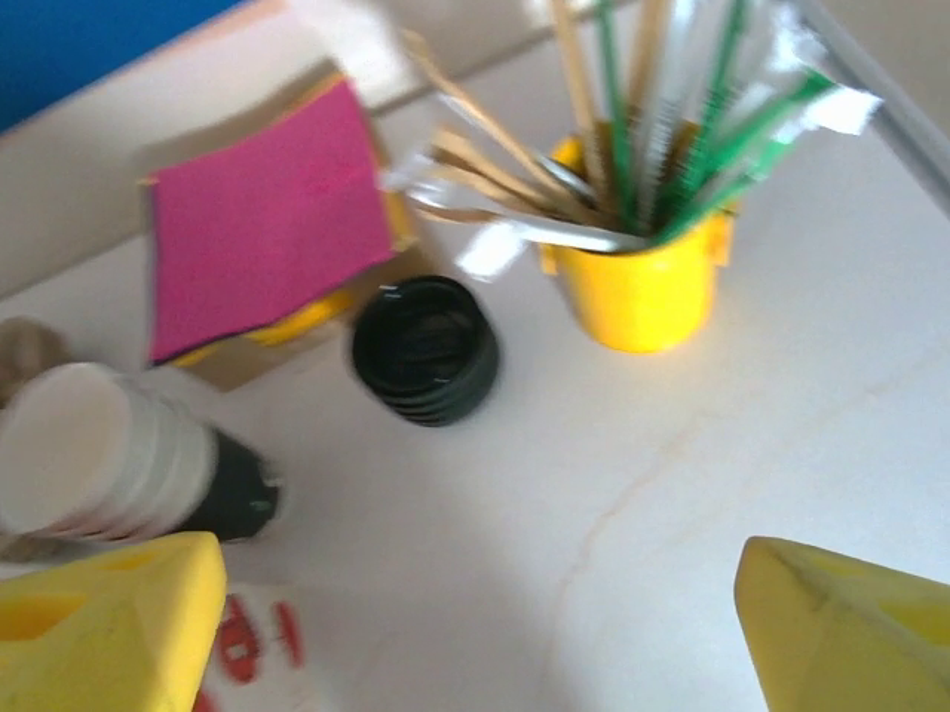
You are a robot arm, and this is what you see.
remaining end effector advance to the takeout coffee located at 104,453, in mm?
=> Estimated 155 mm.
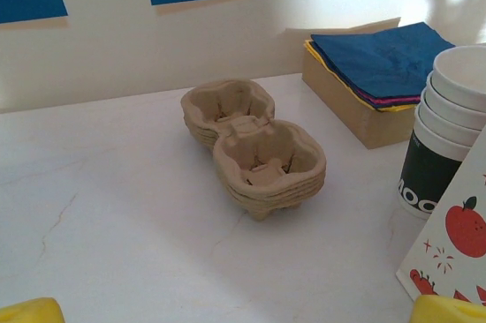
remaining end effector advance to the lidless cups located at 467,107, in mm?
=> Estimated 200 mm.
